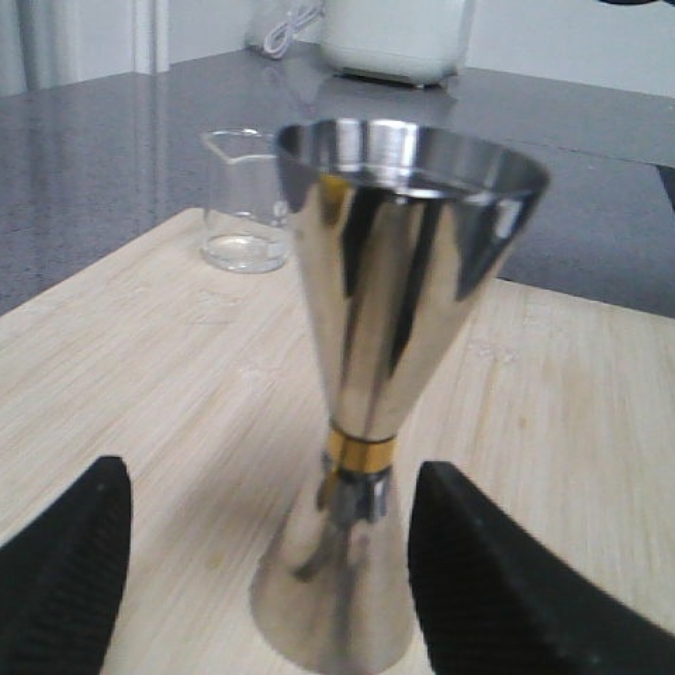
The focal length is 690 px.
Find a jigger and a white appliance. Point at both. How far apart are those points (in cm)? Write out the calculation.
Jigger: at (402, 281), depth: about 11.1 cm
White appliance: at (395, 34), depth: about 96.7 cm
Gap in the image plane: about 40.4 cm
Depth gap = 96.7 - 11.1 = 85.6 cm
Distance = sqrt(gap in the image plane^2 + depth gap^2) = sqrt(40.4^2 + 85.6^2) = 94.7 cm
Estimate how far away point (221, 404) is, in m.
0.247
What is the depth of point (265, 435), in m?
0.234
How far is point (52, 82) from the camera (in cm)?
78.1
